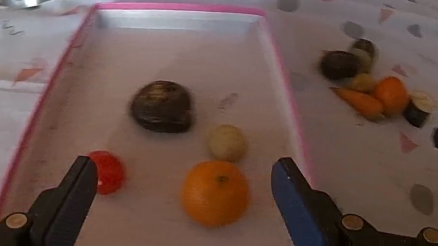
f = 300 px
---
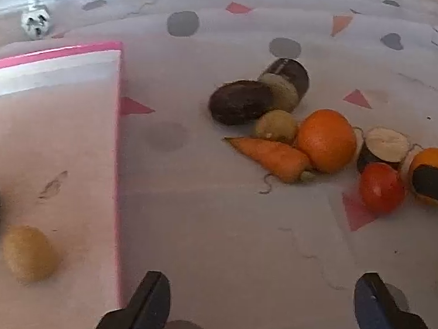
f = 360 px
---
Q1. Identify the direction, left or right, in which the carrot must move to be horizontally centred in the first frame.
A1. left

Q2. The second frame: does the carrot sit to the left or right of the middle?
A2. right

